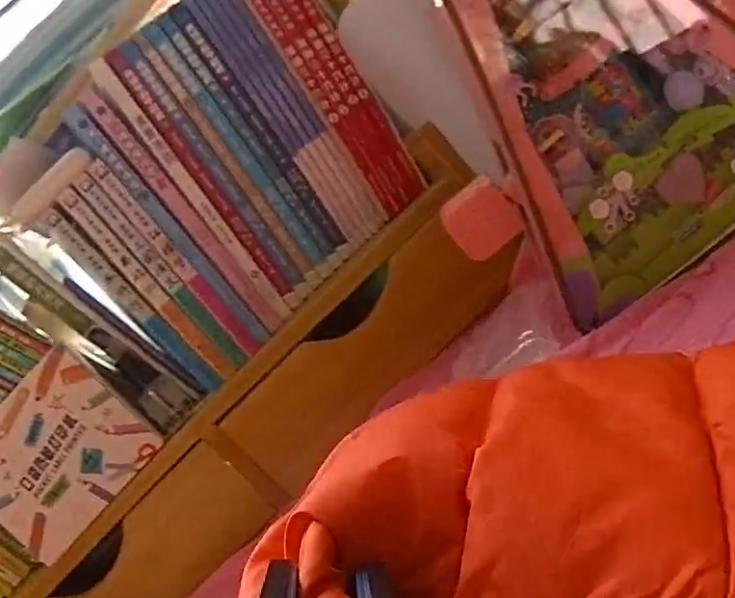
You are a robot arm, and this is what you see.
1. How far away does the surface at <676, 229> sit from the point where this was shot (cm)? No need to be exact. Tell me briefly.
The camera sees the surface at <676, 229> at a depth of 32 centimetres.
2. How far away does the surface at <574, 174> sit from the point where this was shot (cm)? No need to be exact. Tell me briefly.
The camera sees the surface at <574, 174> at a depth of 33 centimetres.
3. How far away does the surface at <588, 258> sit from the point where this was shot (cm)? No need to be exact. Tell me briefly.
The camera sees the surface at <588, 258> at a depth of 33 centimetres.
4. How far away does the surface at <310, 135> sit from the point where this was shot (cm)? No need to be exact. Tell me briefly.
The camera sees the surface at <310, 135> at a depth of 50 centimetres.
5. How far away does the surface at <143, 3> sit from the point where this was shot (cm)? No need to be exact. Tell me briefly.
The camera sees the surface at <143, 3> at a depth of 50 centimetres.
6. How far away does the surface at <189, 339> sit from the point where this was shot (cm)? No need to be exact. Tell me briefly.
The camera sees the surface at <189, 339> at a depth of 45 centimetres.
